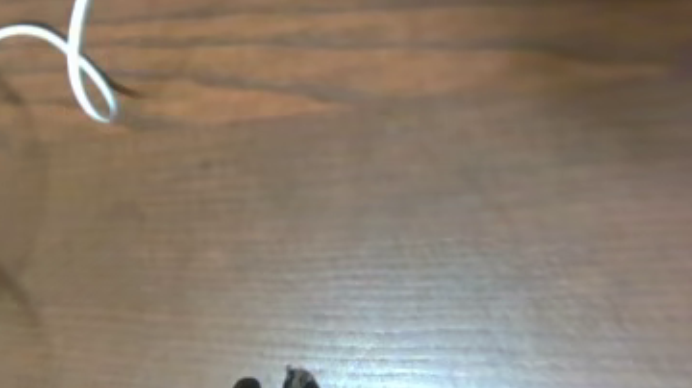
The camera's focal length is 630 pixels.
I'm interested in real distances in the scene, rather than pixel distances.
What's the spatial distance between point (x=666, y=202) and point (x=639, y=150)? Reply in plain English.
Point (x=666, y=202) and point (x=639, y=150) sit about 0.018 m from each other.
What's the spatial distance between point (x=685, y=154) and point (x=641, y=252)? Reply in plain English.
Point (x=685, y=154) and point (x=641, y=252) sit about 0.032 m from each other.
What's the spatial distance between point (x=173, y=315) and point (x=331, y=379)? Reply in plain English.
Point (x=173, y=315) and point (x=331, y=379) sit about 0.071 m from each other.
Depth of point (x=666, y=202) from the viewer? Reply in plain English.
Measured from the camera, point (x=666, y=202) is 0.205 m away.
Is point (x=685, y=154) at less than 0.33 m from the camera?
Yes.
